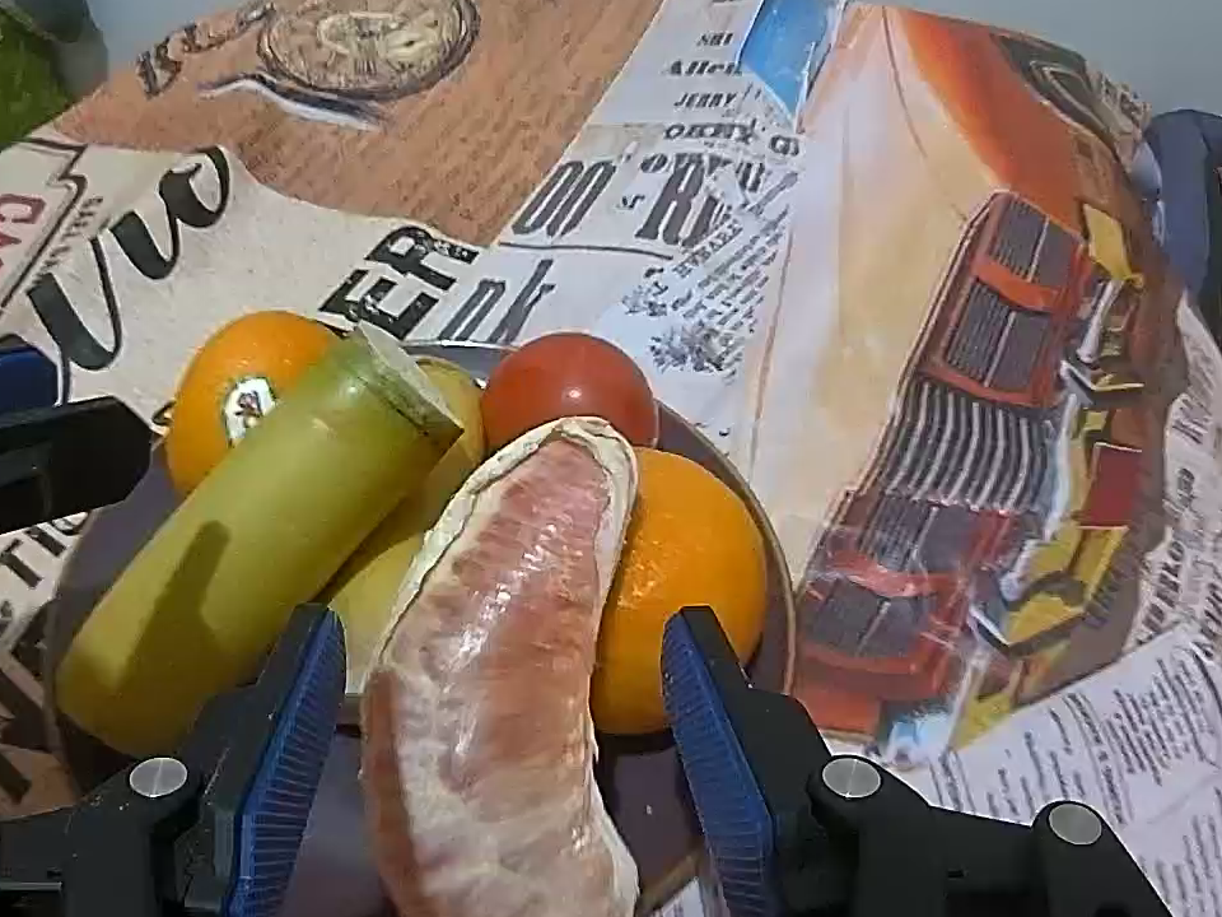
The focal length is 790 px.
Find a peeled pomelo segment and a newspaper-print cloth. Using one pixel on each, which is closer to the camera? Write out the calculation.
Peeled pomelo segment: at (495, 842), depth ≈ 12.2 cm
Newspaper-print cloth: at (863, 238), depth ≈ 27.1 cm
Comparison: 12.2 < 27.1
Closer to the camera: peeled pomelo segment
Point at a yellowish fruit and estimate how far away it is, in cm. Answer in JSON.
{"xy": [694, 538], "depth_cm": 15.3}
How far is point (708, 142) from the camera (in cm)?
32.6
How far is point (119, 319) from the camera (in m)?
0.303
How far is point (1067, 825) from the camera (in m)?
0.060
